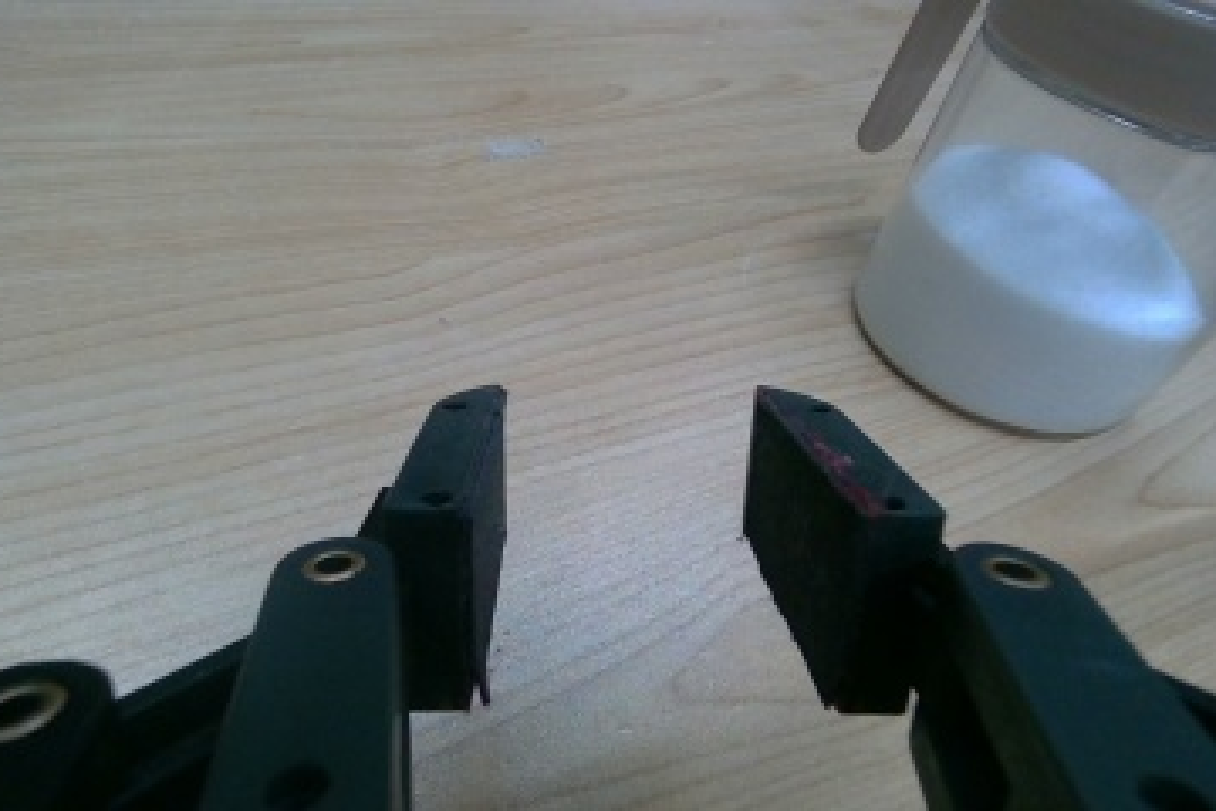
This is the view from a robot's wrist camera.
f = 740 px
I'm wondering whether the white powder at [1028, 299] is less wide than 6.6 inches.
Yes.
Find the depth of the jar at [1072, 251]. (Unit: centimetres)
15.7 centimetres.
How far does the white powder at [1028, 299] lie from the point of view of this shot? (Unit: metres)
0.163 metres.
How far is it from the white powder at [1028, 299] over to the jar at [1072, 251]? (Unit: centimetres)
1.3 centimetres.
